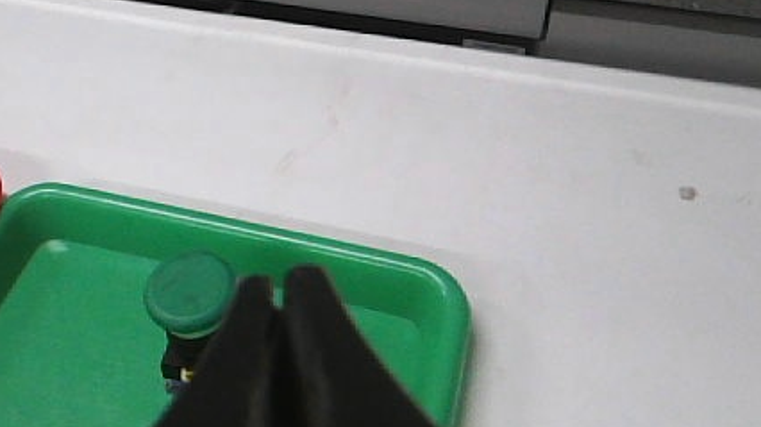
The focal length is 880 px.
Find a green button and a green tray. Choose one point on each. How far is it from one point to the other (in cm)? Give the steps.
Green button: pixel (190, 290), depth ≈ 36.2 cm
Green tray: pixel (25, 388), depth ≈ 42.0 cm
Difference in the image plane ≈ 10.2 cm
Depth difference = 42.0 − 36.2 = 5.8 cm
Straight-line distance = √(difference in the image plane² + depth difference²) = √(10.2² + 5.8²) = 11.7 cm
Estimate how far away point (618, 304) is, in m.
0.433
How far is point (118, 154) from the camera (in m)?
0.528
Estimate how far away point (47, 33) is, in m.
0.617
